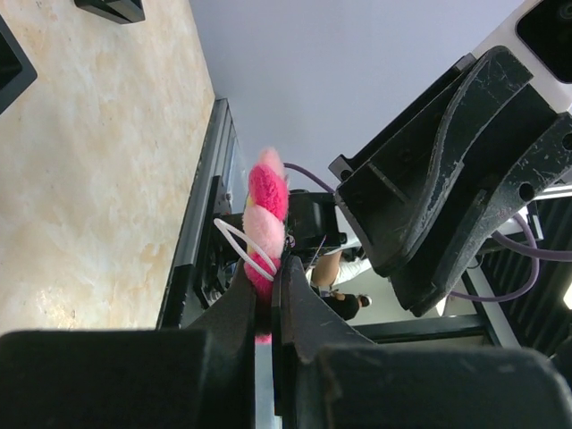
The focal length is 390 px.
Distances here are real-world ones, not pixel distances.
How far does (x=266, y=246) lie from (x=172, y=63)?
375 mm

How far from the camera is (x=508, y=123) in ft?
0.607

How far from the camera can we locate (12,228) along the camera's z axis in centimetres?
16.9

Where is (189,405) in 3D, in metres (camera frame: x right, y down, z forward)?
(-0.008, 0.015, 0.030)

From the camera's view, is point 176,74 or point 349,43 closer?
point 176,74

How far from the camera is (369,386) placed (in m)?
0.032

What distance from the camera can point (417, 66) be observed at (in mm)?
662

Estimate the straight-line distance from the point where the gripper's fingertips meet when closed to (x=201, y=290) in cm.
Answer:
27.1

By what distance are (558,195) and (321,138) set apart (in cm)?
52.3

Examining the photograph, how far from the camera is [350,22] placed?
612 millimetres

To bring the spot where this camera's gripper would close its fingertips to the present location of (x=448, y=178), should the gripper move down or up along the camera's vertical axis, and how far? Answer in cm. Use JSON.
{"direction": "up", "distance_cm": 3.4}

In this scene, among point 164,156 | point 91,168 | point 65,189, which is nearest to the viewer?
point 65,189

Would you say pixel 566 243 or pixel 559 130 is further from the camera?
pixel 566 243

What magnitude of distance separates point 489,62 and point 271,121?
0.578m

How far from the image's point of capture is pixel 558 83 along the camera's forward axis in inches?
7.54

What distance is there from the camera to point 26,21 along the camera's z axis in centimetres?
19.4

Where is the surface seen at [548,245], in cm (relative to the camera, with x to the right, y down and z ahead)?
(228.4, 27.0, 342.3)

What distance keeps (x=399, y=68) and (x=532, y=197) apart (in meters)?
0.556

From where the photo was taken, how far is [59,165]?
20.8cm

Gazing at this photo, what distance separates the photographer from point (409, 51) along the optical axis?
0.645m

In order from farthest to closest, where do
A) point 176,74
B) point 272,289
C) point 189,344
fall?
point 176,74 → point 272,289 → point 189,344

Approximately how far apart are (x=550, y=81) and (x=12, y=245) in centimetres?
26.5

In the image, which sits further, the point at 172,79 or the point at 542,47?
the point at 172,79

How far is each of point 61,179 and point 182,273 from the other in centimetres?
19.9

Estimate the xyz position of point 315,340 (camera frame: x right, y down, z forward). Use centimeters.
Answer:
(0.6, 2.5, 7.8)

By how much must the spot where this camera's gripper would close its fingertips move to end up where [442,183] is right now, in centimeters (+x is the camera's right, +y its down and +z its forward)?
(6.9, -3.2, 0.9)

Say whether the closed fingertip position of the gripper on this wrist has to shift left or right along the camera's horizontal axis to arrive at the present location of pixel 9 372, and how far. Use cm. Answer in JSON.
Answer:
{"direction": "left", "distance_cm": 1.7}
